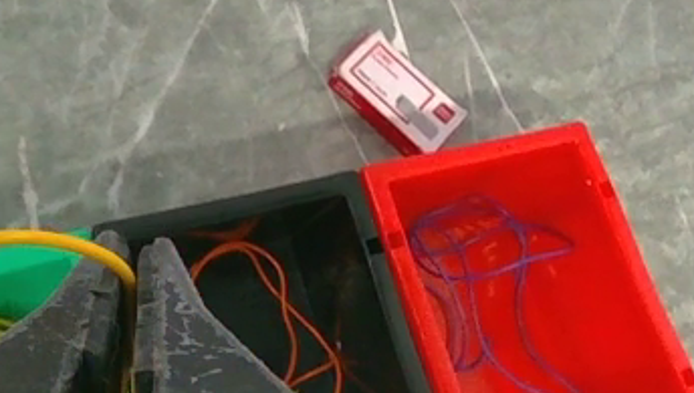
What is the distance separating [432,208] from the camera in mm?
459

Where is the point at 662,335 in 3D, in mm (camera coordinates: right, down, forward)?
(135, 60, 420)

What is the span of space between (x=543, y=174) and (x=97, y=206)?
0.721ft

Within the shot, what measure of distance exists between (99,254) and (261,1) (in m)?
0.38

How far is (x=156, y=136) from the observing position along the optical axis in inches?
17.55

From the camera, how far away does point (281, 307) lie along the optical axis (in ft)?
1.43

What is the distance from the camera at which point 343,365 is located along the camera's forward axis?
16.76 inches

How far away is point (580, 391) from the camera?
473mm

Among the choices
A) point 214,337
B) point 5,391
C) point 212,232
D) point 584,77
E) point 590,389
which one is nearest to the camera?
point 5,391

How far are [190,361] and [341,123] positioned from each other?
400 millimetres

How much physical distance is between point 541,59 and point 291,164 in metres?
0.17

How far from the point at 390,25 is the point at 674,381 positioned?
235 mm

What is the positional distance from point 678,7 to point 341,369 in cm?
33.4

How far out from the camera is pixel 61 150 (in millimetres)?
425

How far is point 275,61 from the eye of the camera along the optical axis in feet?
1.58

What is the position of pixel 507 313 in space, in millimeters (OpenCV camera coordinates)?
(80, 60, 483)

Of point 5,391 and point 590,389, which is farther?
point 590,389

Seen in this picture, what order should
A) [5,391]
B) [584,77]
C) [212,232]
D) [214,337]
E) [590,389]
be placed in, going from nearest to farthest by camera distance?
[5,391] < [214,337] < [212,232] < [590,389] < [584,77]

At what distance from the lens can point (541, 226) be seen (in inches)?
18.37

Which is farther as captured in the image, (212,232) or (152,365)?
(212,232)

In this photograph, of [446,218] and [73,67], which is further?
[446,218]

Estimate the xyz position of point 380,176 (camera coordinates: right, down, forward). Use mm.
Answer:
(13, -9, 392)

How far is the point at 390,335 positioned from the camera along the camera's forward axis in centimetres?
37.5
